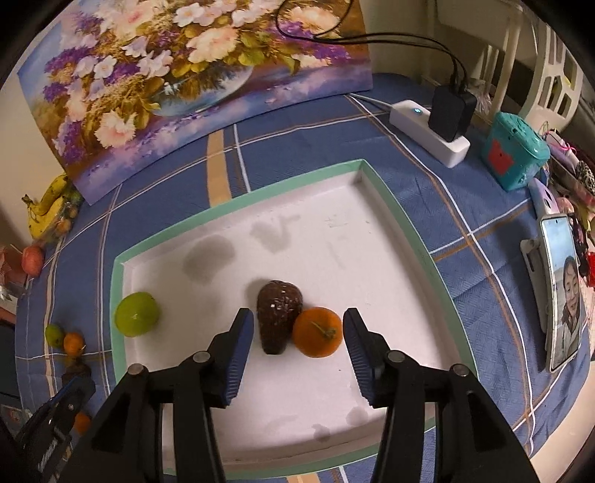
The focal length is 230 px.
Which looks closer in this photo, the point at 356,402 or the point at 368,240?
the point at 356,402

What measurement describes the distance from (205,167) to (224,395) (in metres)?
0.279

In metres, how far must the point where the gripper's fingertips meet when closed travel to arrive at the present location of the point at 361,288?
0.071

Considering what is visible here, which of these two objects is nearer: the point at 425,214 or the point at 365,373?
the point at 365,373

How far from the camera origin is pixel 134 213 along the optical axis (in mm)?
262

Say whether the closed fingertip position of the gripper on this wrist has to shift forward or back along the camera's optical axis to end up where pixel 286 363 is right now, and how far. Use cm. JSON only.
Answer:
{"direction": "forward", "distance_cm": 3.3}

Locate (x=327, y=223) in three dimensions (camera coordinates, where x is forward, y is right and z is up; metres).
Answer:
(0.208, 0.029, 0.029)

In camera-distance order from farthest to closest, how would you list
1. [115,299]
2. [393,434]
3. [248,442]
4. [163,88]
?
[163,88] → [115,299] → [248,442] → [393,434]

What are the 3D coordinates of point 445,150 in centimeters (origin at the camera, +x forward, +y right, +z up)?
(21.2, 18.0, 12.6)

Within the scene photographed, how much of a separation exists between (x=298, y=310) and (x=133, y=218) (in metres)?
0.267

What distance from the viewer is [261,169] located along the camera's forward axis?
247mm

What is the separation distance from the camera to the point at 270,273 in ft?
0.643

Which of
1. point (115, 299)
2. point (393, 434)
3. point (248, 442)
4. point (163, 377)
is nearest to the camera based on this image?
point (393, 434)

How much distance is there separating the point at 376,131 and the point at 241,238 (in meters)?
0.224

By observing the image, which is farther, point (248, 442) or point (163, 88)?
point (163, 88)

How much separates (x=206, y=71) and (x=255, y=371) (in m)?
0.380

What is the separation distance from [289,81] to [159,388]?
15.22 inches

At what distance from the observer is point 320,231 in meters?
0.206

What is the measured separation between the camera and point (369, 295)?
17.5cm

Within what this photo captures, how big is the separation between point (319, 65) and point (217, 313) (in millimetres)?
372

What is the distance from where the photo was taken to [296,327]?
0.149 metres

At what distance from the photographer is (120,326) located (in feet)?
0.529

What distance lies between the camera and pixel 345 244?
196 mm

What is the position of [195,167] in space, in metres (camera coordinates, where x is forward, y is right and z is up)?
(0.274, -0.137, 0.120)

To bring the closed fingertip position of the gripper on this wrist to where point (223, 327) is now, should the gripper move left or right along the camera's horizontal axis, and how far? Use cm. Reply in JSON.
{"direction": "left", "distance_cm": 6.4}

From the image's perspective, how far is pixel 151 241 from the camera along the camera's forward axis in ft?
0.669

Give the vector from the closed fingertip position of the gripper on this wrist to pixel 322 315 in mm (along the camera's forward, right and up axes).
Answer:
(15, 16, -3)
